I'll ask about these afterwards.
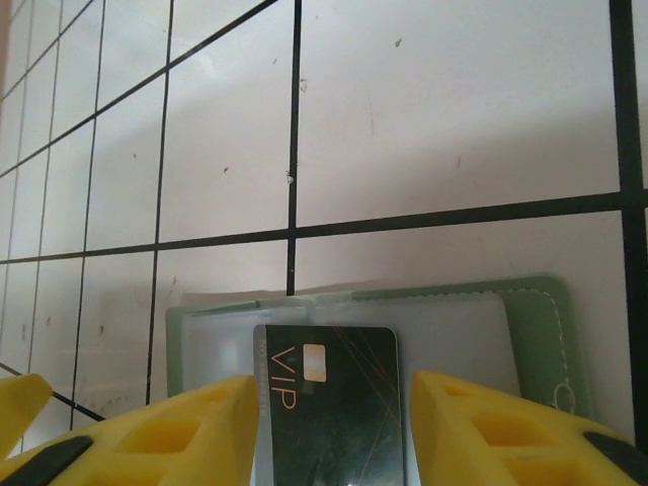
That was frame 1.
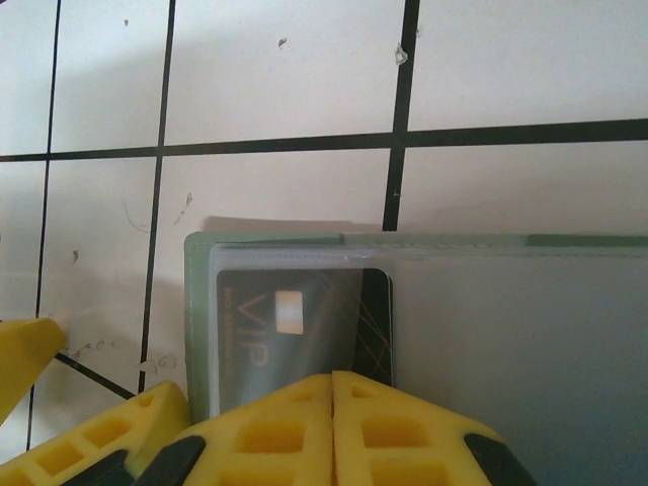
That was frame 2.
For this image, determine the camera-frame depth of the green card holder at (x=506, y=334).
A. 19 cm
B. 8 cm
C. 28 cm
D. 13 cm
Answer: B. 8 cm
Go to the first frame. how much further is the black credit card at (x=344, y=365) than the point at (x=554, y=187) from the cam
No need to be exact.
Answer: 3 cm.
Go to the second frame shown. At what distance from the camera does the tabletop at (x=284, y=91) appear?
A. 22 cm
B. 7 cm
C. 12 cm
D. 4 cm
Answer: C. 12 cm
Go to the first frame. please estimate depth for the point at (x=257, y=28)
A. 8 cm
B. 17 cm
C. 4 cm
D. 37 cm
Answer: B. 17 cm
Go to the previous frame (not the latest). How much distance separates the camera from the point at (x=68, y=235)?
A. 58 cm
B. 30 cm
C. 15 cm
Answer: B. 30 cm
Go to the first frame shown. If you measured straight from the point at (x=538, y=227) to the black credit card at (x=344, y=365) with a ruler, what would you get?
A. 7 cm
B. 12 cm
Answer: A. 7 cm
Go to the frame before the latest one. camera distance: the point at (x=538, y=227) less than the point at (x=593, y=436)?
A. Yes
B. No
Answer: B. No
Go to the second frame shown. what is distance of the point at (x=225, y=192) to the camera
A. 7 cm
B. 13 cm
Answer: B. 13 cm
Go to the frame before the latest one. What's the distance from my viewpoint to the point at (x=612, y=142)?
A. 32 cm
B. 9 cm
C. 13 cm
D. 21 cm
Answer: B. 9 cm
